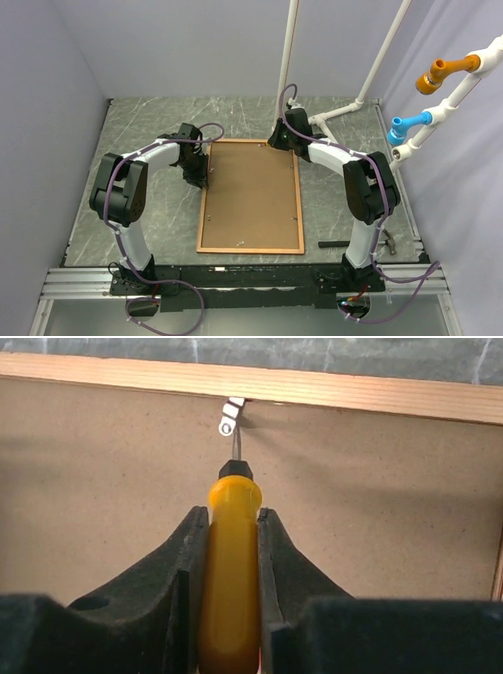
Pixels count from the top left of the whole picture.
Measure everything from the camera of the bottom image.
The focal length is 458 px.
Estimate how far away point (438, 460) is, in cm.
19.3
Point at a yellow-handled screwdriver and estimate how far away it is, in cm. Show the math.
Location: (230, 558)
Edge pixels: (209, 541), (257, 542)
Apparent size = sqrt((257 - 209)^2 + (542 - 541)^2) = 48 px
True size ≈ 1.2 cm
Distance = focal length * true size / apparent size = 458 * 1.2 / 48 = 11.5 cm
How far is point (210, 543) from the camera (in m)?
0.119
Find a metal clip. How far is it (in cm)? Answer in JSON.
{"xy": [230, 414], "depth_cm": 21.9}
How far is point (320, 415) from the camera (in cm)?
21.4
